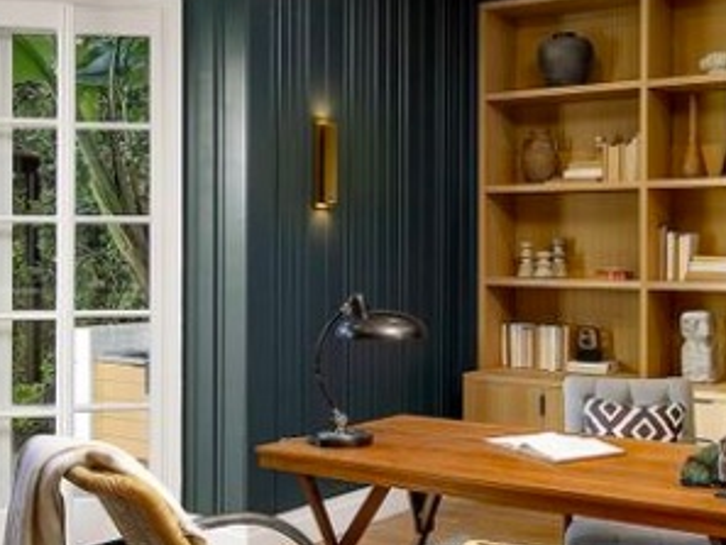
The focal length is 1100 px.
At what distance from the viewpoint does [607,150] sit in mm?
5412

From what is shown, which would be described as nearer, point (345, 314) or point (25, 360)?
point (345, 314)

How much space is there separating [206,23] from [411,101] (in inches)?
50.7

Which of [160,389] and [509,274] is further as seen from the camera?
[509,274]

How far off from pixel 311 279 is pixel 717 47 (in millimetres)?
2278

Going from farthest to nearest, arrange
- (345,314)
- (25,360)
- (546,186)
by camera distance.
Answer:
(546,186) > (25,360) > (345,314)

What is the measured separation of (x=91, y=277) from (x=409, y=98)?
187 centimetres

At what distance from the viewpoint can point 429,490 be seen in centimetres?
300

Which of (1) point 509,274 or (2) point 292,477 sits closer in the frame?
(2) point 292,477

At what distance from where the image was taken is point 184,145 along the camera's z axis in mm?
4743

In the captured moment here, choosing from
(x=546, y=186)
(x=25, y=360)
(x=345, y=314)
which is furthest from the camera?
(x=546, y=186)

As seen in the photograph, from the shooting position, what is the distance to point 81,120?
4693 millimetres

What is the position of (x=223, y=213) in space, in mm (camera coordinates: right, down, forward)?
(-575, -239, 4659)

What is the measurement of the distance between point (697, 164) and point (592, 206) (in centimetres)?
67

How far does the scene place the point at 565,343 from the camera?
18.4ft

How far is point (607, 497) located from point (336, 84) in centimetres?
293

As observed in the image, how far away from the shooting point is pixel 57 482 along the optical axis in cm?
228

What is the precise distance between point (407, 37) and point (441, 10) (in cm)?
38

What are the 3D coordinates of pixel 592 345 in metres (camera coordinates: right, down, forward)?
(1.16, 0.37, 5.49)

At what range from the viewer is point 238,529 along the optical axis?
4.52m

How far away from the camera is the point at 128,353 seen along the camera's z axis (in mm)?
4705

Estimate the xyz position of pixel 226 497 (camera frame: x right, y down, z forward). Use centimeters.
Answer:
(-57, 94, 458)

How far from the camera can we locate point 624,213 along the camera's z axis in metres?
5.61
